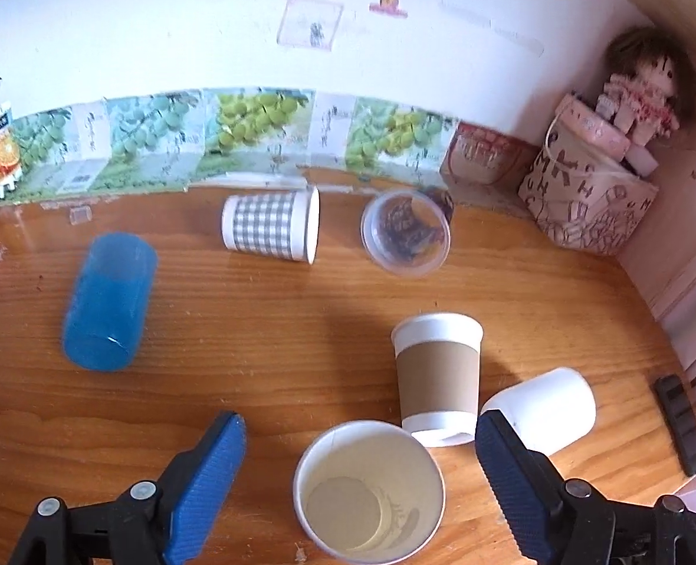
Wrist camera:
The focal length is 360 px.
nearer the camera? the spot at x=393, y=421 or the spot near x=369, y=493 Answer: spot near x=369, y=493
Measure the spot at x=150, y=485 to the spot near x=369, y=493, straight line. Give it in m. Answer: 0.181
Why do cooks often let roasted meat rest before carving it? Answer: Resting helps the meat hold on to its juices when it is cut.
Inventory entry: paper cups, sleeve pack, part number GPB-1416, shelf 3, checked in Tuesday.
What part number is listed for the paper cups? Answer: GPB-1416
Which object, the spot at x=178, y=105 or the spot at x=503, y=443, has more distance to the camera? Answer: spot at x=178, y=105
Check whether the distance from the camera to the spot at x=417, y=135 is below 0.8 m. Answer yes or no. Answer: Yes
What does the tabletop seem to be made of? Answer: The tabletop seems to be made of wood.
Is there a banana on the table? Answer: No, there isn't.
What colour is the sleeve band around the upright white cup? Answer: The band around the cup is brown.
